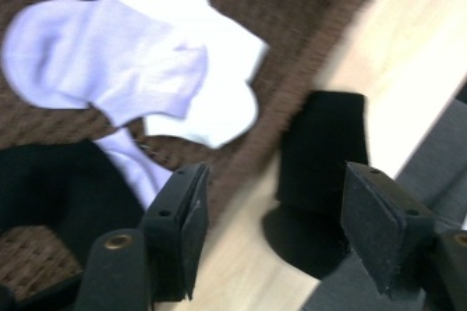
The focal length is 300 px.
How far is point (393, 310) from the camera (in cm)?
39.8
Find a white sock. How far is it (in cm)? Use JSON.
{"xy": [91, 52], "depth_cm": 23.2}
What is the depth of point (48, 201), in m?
0.217
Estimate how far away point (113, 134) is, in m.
0.247
